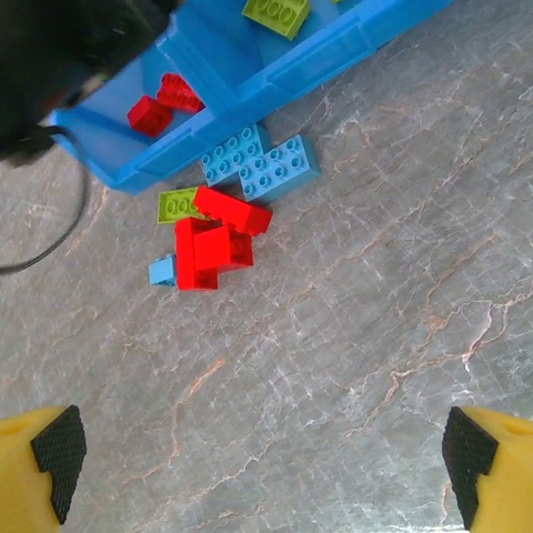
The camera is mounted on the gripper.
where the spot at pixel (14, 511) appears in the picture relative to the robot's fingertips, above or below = below
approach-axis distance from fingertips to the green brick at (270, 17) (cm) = 36.4
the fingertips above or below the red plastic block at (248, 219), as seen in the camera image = below
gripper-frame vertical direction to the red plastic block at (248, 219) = down
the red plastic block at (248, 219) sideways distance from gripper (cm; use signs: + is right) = -1.1
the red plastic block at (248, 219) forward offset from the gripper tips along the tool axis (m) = 0.261
